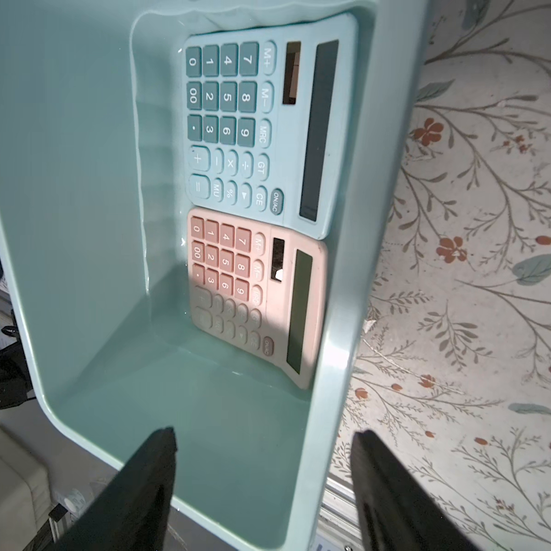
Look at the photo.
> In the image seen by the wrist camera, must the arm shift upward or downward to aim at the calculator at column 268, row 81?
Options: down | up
up
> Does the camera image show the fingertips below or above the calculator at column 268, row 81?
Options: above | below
below
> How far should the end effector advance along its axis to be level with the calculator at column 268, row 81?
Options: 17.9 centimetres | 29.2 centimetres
17.9 centimetres
